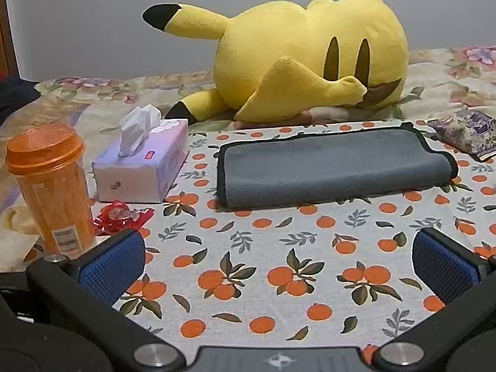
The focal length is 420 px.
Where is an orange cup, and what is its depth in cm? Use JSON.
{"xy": [42, 155], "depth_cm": 32.6}
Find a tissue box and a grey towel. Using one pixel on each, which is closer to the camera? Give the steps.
Tissue box: pixel (145, 176), depth ~ 47.6 cm
Grey towel: pixel (304, 168), depth ~ 52.4 cm
Compare the depths: 47.6 < 52.4
Answer: tissue box
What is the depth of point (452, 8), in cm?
177.6
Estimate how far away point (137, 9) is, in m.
1.703
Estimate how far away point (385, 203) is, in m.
0.467
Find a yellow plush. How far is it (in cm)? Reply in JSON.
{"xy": [285, 59], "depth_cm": 66.5}
